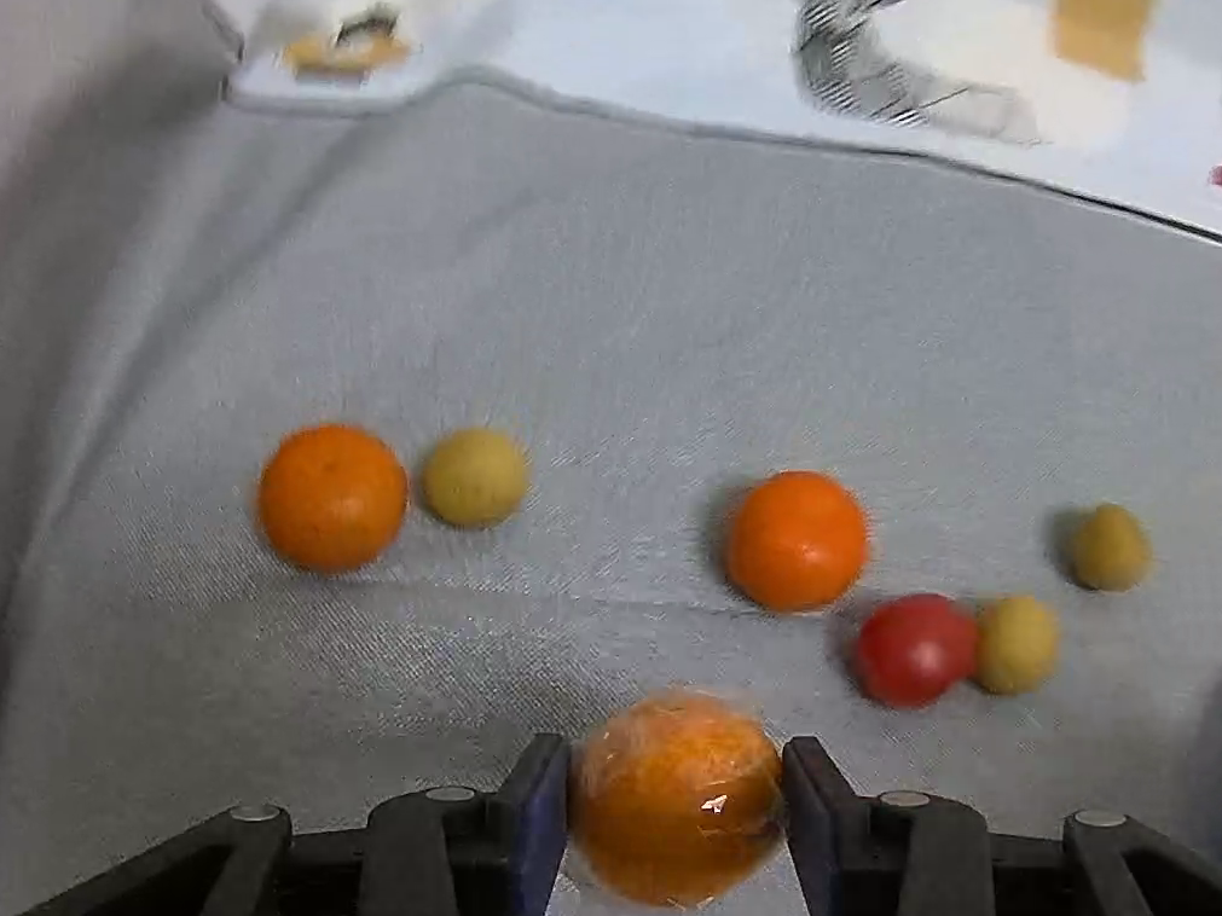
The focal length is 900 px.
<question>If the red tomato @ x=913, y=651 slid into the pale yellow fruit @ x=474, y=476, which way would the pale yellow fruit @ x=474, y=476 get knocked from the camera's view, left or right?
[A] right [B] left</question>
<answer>B</answer>
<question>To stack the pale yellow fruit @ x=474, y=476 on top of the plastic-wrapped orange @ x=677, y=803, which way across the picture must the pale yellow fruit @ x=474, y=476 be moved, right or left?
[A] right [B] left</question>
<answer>A</answer>
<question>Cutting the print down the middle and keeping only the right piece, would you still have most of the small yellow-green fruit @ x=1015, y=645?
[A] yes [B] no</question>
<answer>A</answer>
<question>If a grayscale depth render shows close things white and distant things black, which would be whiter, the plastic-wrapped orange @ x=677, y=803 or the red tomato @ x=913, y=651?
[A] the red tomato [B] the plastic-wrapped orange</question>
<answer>B</answer>
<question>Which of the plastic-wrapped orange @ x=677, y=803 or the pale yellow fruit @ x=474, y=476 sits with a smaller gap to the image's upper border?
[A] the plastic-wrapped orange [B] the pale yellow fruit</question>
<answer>B</answer>
